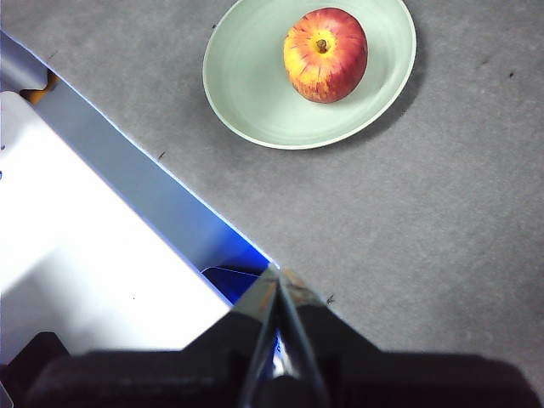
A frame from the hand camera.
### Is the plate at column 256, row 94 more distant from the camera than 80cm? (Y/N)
N

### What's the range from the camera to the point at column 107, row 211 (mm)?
Estimated at 382mm.

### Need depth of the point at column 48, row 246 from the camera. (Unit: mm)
Roughly 385mm from the viewpoint.

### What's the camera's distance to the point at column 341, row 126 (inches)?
It's 13.6in away.

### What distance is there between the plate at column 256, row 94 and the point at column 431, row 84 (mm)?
Best guess: 165mm.

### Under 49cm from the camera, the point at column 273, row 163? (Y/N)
Y

